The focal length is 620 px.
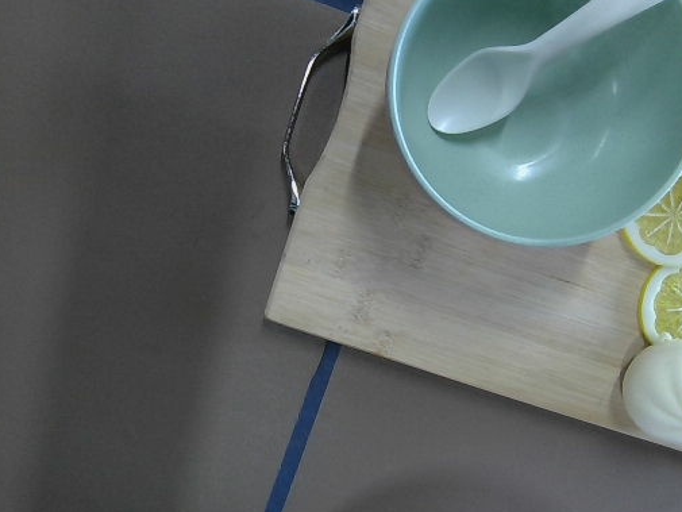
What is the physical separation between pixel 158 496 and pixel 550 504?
22.9 cm

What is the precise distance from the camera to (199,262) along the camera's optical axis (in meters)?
0.35

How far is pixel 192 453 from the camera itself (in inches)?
14.06

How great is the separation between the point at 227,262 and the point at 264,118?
8.2cm

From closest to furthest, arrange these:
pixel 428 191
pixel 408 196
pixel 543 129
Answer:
1. pixel 428 191
2. pixel 543 129
3. pixel 408 196

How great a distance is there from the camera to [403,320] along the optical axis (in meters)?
0.34

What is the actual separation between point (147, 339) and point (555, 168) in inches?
9.35

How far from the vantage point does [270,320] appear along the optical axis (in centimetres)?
34.4

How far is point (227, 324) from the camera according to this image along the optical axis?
0.35 meters

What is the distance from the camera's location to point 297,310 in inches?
13.48

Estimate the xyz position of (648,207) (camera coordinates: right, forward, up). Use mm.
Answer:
(132, 266, 21)

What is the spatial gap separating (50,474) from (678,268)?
14.69 inches

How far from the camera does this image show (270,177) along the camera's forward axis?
13.59 inches

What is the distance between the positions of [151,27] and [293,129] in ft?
0.30

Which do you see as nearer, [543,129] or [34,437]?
[543,129]

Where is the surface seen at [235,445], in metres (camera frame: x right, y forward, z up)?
(-0.060, 0.357, -0.108)

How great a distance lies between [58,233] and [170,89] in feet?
0.33

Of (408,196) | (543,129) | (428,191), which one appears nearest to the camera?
(428,191)

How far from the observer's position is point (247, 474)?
0.36 m

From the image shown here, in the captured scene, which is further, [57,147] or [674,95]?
[57,147]

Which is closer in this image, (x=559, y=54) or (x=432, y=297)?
(x=559, y=54)

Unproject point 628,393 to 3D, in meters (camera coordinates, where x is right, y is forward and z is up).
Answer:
(0.157, 0.338, -0.075)

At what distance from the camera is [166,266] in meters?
0.35
